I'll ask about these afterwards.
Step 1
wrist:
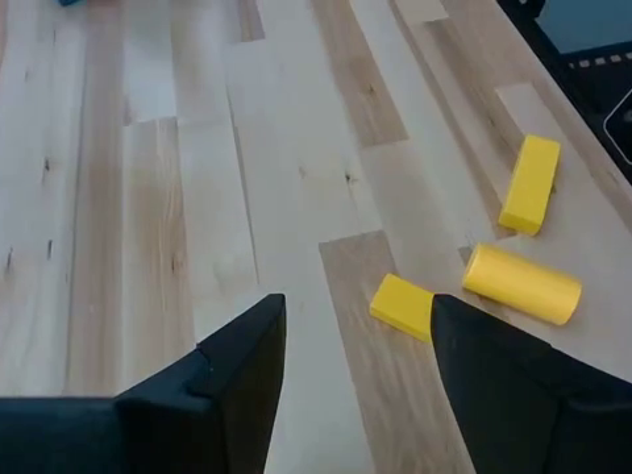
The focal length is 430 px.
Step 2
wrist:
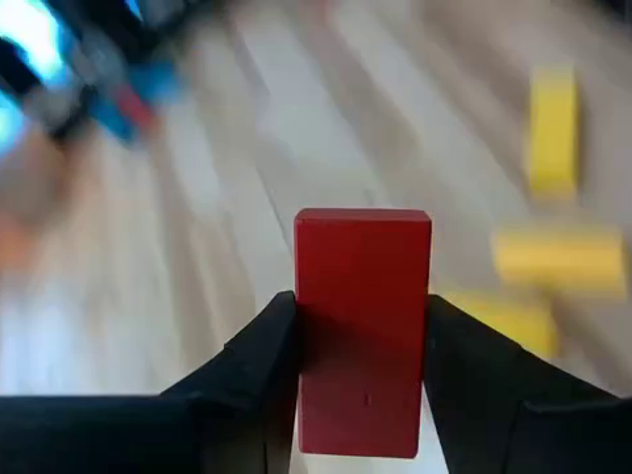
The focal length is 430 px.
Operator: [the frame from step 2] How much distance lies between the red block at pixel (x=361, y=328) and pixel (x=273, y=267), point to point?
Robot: Approx. 258 millimetres.
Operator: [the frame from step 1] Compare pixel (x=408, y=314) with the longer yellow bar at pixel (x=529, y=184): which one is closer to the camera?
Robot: Pixel (x=408, y=314).
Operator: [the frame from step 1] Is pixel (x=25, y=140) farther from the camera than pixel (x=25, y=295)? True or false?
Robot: True.
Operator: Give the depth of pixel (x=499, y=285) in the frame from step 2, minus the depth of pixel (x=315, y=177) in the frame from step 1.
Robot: -63 millimetres.
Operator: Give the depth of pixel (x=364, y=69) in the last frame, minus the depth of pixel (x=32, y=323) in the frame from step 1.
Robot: 111 millimetres.
